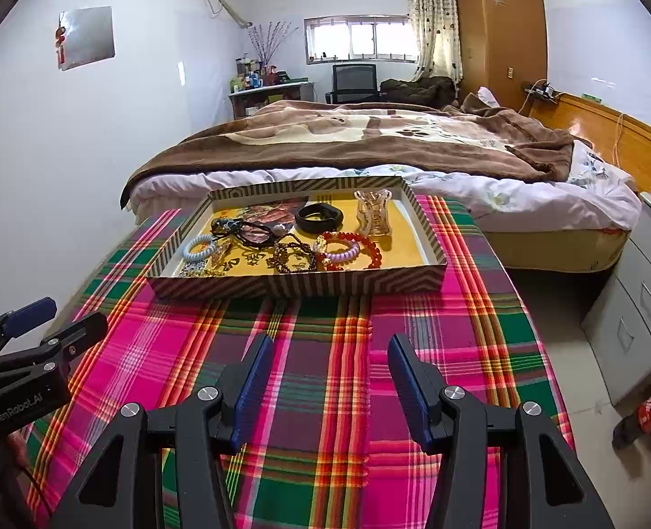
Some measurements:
<question>Is the surface at [129, 217] nearer to the camera than the surface at [245, 228], or the other way round?</question>
<answer>surface at [245, 228]</answer>
<question>The surface at [260, 237] closer than the surface at [527, 230]? (yes/no)</question>
<answer>Yes</answer>
<question>Depth to the surface at [427, 206], please. Report lengths in centimetres. Number only.</question>
<answer>40.4</answer>
<question>Which is the far one, the surface at [413, 466] or the surface at [235, 68]?</question>
<answer>surface at [235, 68]</answer>
